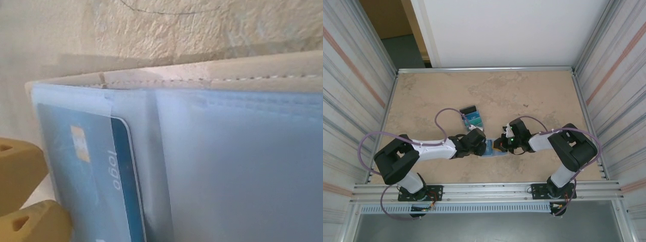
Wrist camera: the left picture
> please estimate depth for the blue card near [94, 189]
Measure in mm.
approximately 103 mm
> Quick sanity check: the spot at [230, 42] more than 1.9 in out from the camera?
yep
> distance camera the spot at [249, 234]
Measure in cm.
approximately 6.5 cm
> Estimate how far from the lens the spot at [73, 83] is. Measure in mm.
approximately 122 mm
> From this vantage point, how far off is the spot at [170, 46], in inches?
approximately 3.0 in
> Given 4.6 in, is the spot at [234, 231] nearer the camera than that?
yep
